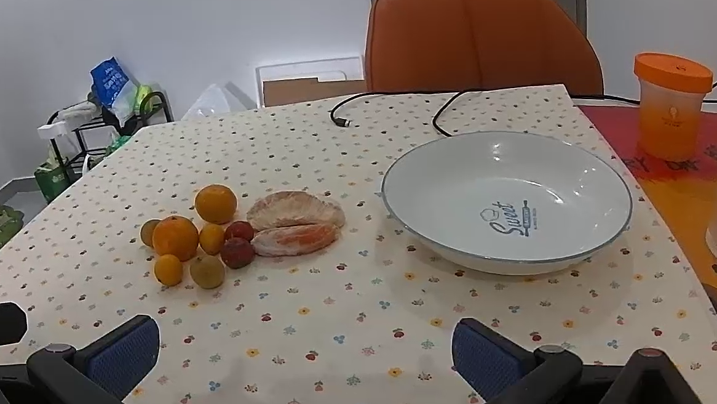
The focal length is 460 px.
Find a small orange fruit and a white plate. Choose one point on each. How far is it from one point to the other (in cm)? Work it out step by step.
Small orange fruit: at (216, 202), depth ≈ 42.4 cm
White plate: at (500, 202), depth ≈ 38.1 cm
Gap across the image ≈ 25.4 cm
Depth gap = 42.4 - 38.1 = 4.3 cm
Straight-line distance = sqrt(gap across the image^2 + depth gap^2) = sqrt(25.4^2 + 4.3^2) = 25.8 cm
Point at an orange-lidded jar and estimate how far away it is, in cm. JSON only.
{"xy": [677, 85], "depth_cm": 35.4}
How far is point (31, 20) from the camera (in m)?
1.99
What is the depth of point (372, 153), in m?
0.52
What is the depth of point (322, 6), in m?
1.74
